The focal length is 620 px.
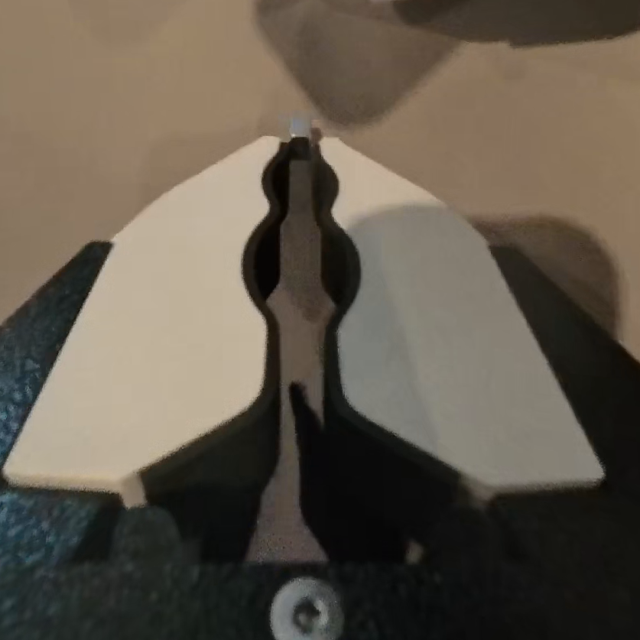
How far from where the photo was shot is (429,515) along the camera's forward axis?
0.075 metres

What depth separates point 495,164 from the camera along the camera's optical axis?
123 millimetres

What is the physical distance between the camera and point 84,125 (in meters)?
0.183

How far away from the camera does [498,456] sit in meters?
0.071

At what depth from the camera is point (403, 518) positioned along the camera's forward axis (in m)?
0.079

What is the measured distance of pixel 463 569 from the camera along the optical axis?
5.9 cm

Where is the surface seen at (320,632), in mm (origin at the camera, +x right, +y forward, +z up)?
(0, 59, -25)

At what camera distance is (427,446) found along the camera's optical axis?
72mm

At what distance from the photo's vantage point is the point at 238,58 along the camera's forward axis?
0.148 m

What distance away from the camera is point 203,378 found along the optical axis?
3.03 inches
